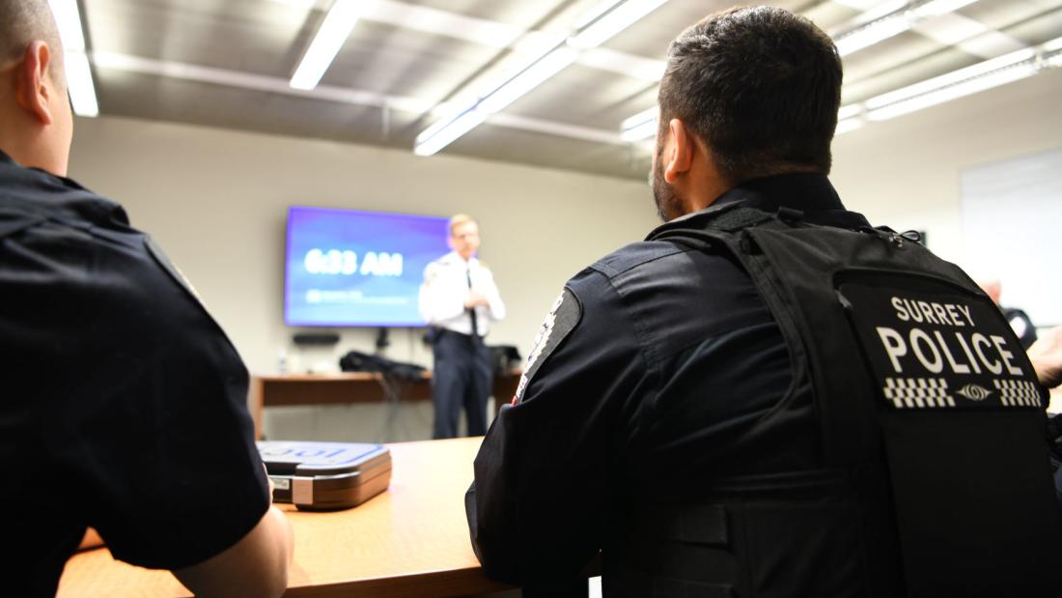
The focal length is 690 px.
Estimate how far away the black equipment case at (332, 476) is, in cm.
106.8
